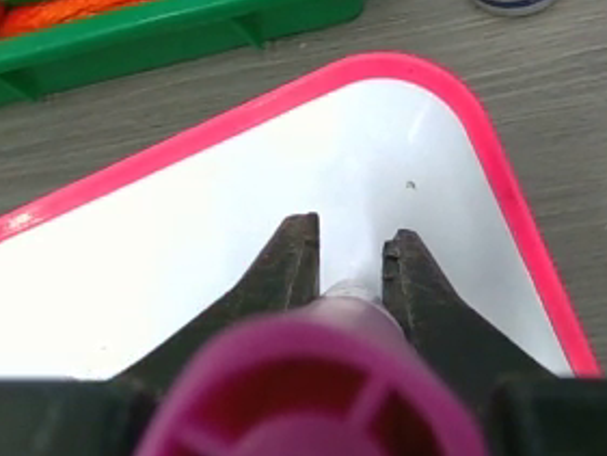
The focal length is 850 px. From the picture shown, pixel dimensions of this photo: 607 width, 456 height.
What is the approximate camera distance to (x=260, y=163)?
20.8cm

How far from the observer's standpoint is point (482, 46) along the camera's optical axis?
0.362m

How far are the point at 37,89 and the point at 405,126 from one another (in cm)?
29.2

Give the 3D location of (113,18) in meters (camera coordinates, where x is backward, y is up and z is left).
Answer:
(-0.359, 0.089, 0.080)

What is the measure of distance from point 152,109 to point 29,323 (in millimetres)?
208

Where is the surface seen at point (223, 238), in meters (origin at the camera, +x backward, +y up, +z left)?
(-0.212, -0.002, 0.019)

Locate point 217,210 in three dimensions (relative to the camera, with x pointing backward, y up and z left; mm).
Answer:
(-213, 5, 21)

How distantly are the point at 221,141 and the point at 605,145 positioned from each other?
0.618ft

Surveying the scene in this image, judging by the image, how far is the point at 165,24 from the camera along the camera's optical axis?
1.163 feet

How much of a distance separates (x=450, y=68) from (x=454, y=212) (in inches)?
7.70

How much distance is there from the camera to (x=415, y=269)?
12.0 centimetres

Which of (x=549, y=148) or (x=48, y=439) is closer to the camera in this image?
(x=48, y=439)

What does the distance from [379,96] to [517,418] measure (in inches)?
6.09

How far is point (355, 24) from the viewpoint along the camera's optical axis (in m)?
0.388

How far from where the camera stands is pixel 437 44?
1.212 feet

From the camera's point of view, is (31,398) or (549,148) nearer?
(31,398)

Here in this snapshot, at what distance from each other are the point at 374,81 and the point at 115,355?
9.8 cm

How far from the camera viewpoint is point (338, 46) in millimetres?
389

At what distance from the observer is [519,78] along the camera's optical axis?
352 mm

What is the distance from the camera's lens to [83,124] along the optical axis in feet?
1.413
